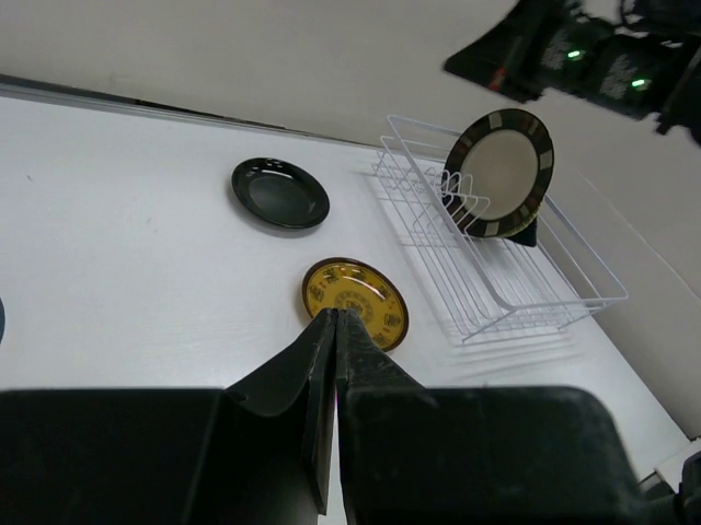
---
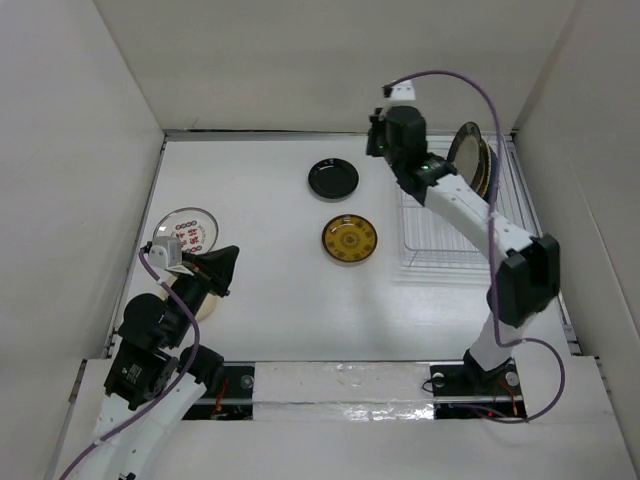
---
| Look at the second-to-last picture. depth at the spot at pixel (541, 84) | 15.2 inches |
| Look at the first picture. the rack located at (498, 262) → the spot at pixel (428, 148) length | 13.5 inches |
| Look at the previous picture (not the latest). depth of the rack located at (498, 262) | 31.6 inches |
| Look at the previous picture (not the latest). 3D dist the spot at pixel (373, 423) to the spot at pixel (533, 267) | 35.0 inches |
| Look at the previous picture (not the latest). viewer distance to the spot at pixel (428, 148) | 39.1 inches |
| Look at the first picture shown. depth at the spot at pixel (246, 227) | 22.7 inches |
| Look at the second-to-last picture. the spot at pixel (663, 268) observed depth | 29.8 inches |
